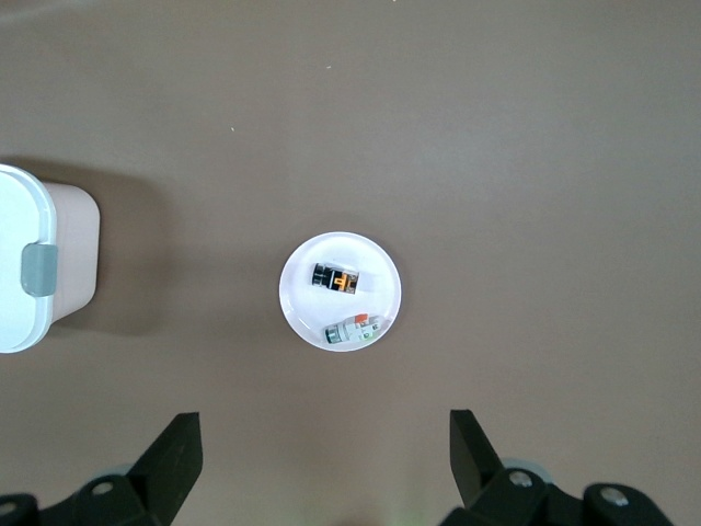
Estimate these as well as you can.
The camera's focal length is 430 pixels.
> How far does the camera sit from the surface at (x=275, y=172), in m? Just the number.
0.637
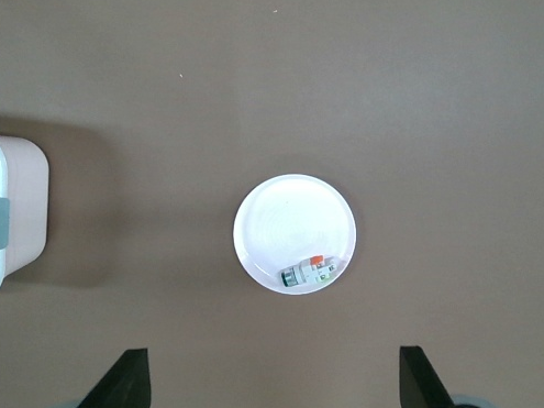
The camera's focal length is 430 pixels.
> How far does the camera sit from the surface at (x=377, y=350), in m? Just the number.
0.671
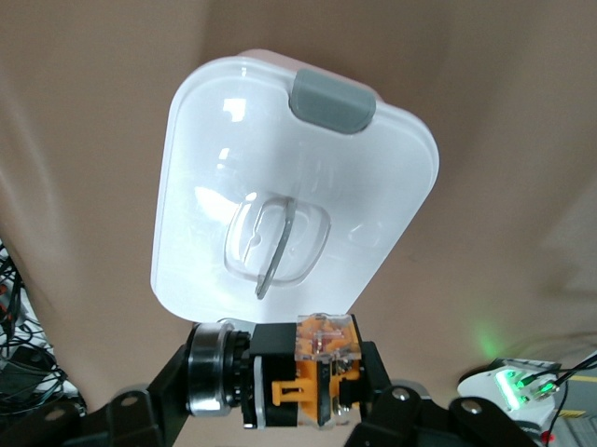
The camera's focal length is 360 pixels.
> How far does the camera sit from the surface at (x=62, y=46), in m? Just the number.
0.390
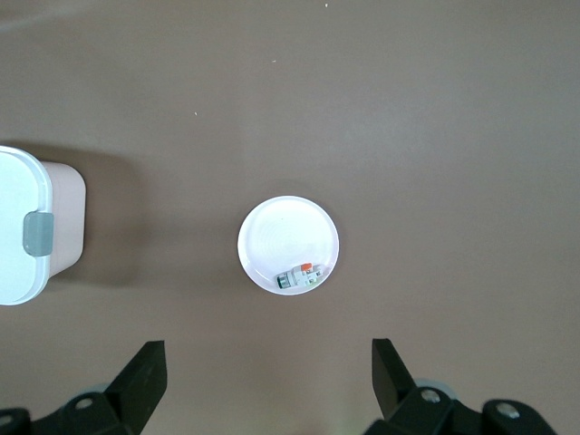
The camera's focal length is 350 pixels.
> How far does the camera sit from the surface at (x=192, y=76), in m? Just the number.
0.622
